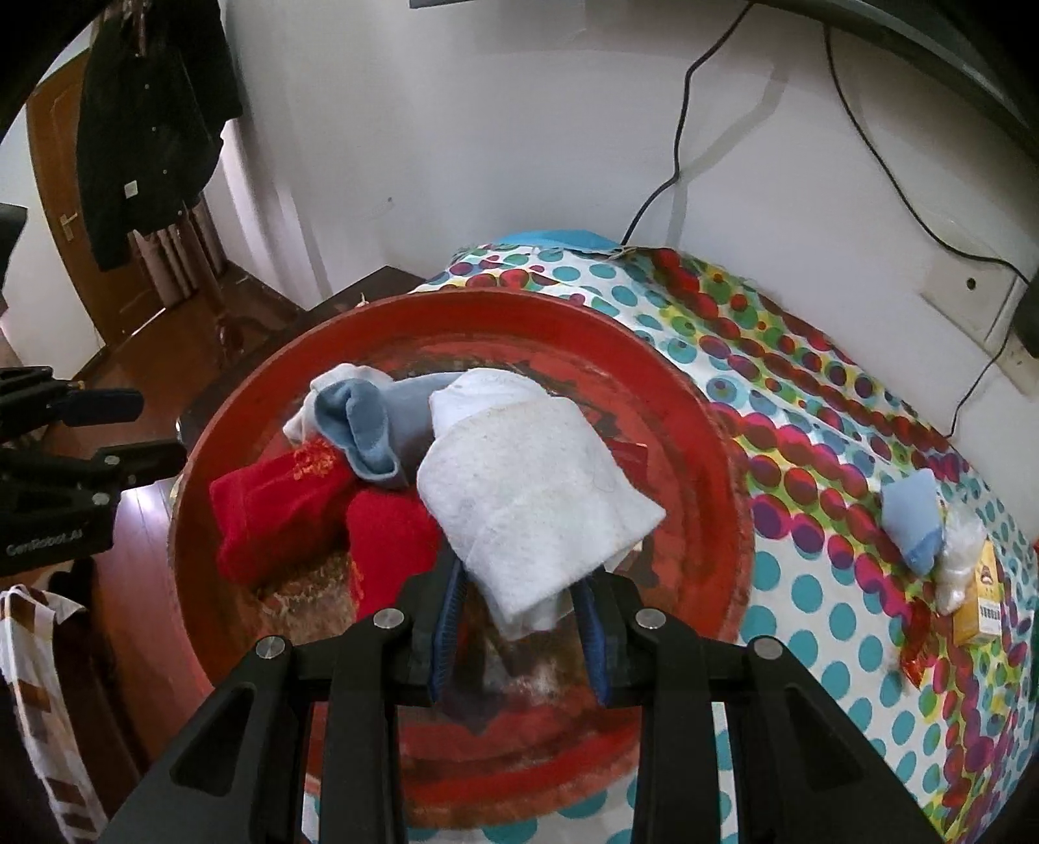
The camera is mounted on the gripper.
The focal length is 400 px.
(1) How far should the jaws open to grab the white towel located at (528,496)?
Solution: 0.048 m or so.
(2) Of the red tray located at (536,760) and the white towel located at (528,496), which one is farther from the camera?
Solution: The farther one is the red tray.
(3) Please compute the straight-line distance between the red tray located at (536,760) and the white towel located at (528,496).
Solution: That's roughly 0.137 m.
